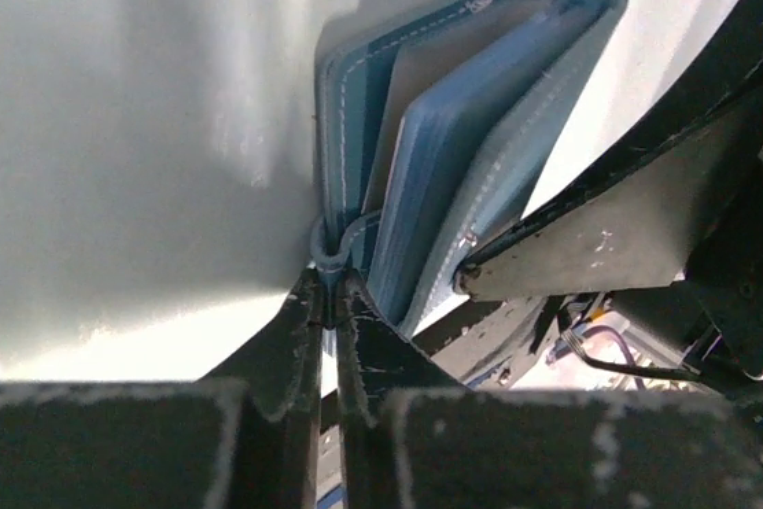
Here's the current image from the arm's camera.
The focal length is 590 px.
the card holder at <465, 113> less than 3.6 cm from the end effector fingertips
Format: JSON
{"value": false}
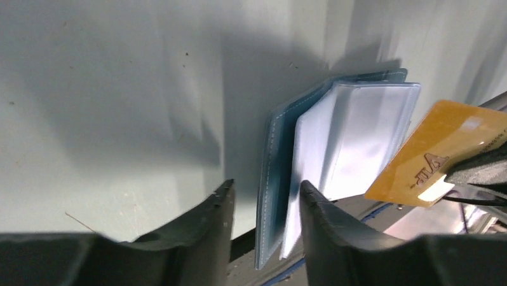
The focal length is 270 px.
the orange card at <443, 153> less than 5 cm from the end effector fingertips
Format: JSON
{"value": false}
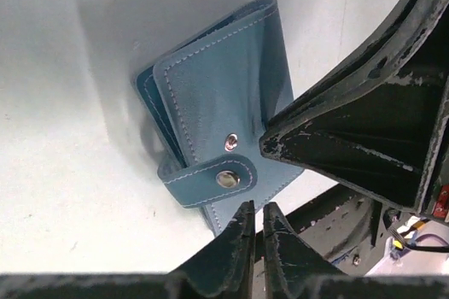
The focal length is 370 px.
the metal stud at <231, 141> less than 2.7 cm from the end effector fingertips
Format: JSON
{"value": false}
